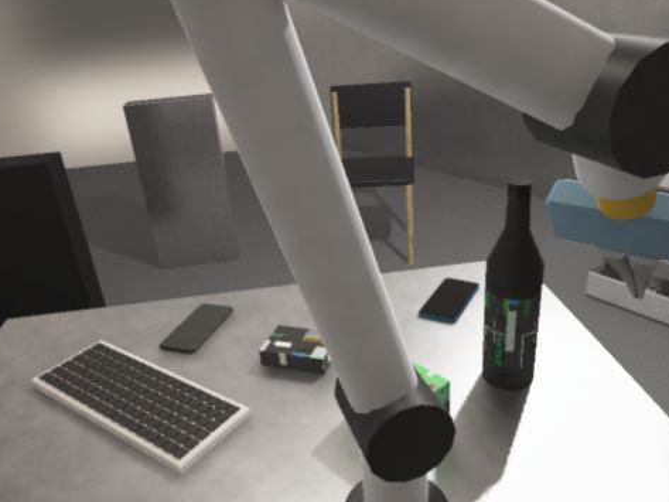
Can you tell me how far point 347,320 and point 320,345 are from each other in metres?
0.46

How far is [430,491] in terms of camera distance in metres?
0.63

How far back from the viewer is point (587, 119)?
37.5 centimetres

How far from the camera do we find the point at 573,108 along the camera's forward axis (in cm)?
38.1

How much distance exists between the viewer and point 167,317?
1088 millimetres

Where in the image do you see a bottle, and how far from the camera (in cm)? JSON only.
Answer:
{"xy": [512, 297], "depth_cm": 75.5}

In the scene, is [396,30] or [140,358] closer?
[396,30]

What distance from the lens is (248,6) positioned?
0.35 meters

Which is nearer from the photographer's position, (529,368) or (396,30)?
(396,30)

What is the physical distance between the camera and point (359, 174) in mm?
2893

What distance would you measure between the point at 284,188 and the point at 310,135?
0.04 m

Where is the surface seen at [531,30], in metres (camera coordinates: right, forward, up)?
(0.121, 0.357, 0.136)

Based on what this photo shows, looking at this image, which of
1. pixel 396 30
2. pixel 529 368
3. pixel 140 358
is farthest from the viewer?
pixel 140 358

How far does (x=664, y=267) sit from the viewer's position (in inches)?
92.65

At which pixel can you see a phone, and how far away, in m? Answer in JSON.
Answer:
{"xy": [449, 300], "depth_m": 1.045}

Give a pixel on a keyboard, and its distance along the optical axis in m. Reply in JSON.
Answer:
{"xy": [143, 403], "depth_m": 0.835}

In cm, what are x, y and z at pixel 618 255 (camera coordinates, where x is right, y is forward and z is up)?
(26.3, 53.0, -0.4)

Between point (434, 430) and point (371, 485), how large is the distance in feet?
0.34

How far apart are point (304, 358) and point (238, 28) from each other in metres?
0.61

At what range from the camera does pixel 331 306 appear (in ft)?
1.49
